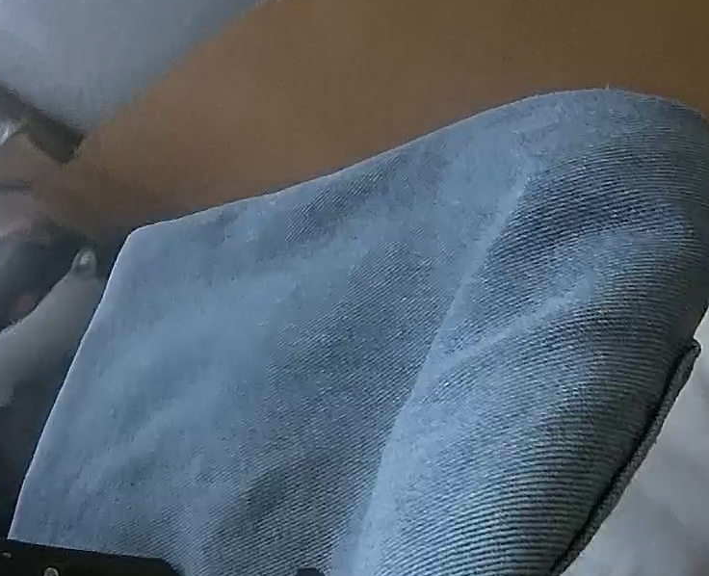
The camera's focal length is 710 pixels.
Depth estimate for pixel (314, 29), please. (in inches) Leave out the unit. 17.8
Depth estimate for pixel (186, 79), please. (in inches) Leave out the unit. 22.1
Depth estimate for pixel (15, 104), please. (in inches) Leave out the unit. 30.0
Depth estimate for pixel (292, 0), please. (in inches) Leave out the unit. 17.2
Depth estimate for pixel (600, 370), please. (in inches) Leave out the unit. 4.0
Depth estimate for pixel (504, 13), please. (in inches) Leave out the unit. 14.2
